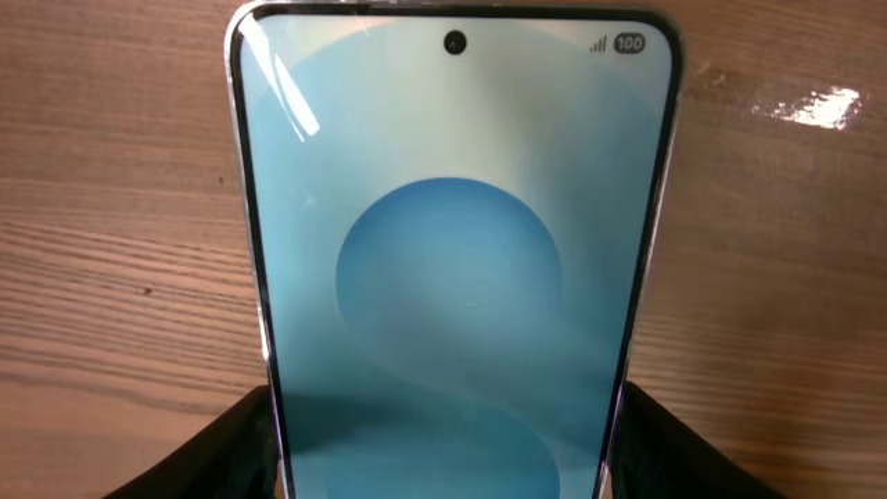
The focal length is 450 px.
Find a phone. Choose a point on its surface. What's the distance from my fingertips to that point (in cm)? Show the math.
Where the fingertips would meet: at (440, 409), depth ≈ 9.5 cm
Phone: at (453, 129), depth ≈ 6.9 cm
Ahead = object depth − fingertip depth = 6.9 − 9.5 = -2.6 cm
Right of the fingertips ≈ 0.2 cm
Down from the fingertips ≈ -5.2 cm
Distance = √(ahead² + right² + down²) = √((-2.6)² + 0.2² + (-5.2)²) = 5.8 cm
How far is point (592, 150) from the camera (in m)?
0.071
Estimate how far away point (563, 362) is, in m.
0.082
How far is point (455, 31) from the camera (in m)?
0.065
